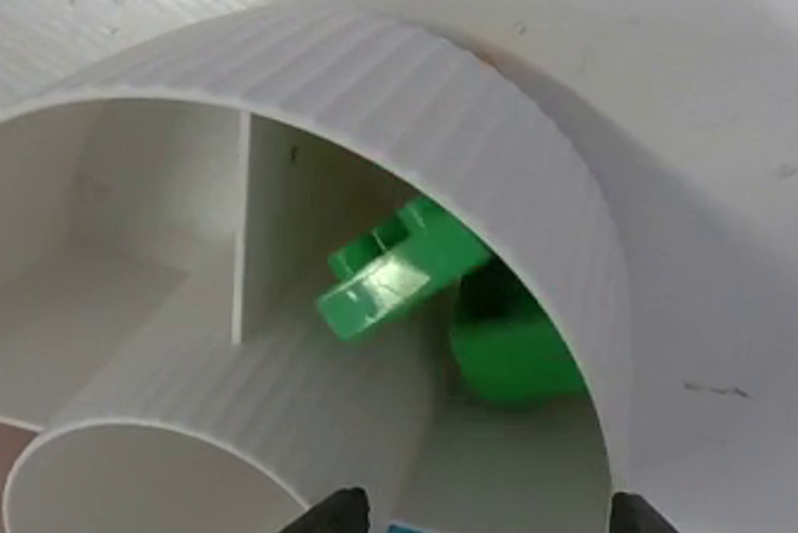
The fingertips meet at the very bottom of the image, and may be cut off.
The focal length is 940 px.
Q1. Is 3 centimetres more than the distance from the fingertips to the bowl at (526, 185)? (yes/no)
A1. no

